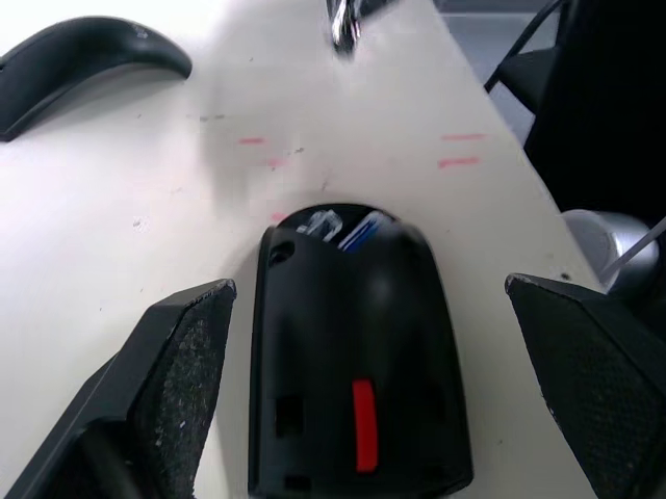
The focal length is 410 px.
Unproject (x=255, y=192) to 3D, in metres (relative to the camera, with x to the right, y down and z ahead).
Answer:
(-0.036, -0.026, 0.190)

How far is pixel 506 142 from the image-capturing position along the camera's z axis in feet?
0.717

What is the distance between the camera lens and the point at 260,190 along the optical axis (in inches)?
7.51

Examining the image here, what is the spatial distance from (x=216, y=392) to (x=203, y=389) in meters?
0.014

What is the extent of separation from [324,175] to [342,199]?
0.061ft

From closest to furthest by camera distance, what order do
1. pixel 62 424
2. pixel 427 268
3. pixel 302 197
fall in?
1. pixel 62 424
2. pixel 427 268
3. pixel 302 197

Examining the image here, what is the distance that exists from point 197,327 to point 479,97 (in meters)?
0.228

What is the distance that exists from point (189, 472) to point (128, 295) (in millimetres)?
98

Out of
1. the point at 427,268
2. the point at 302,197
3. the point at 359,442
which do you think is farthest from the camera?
the point at 302,197

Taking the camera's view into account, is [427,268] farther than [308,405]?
Yes

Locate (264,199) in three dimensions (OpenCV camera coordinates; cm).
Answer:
(-3.2, -2.2, 18.7)

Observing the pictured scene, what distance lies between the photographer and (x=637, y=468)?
0.061 meters

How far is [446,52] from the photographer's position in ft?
0.911

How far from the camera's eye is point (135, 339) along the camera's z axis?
6.7 cm

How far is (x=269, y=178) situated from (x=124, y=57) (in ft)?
0.397

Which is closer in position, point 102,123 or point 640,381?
point 640,381

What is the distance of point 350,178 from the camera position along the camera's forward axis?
7.79 inches

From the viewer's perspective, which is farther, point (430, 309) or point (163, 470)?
point (430, 309)

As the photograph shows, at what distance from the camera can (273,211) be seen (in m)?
0.183

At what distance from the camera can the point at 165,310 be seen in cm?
7.3

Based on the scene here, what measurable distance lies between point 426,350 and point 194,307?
73mm

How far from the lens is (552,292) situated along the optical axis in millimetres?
83

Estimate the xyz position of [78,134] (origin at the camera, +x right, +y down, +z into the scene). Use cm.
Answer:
(-13.5, -6.0, 21.4)
